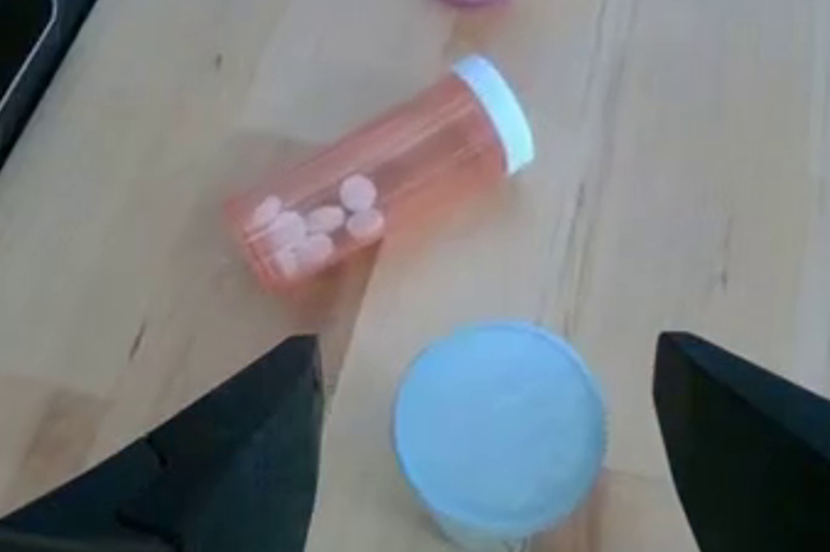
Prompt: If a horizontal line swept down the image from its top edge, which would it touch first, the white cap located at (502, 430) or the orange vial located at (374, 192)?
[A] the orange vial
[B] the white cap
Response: [A]

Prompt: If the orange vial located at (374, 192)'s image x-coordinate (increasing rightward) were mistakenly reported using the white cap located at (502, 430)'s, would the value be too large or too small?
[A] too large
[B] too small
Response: [A]

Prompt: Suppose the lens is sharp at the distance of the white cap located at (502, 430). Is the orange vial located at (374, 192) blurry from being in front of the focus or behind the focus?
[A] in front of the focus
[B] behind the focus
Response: [B]

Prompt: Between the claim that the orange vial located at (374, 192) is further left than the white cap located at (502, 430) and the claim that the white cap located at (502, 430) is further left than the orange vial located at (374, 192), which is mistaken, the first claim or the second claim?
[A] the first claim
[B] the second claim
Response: [B]

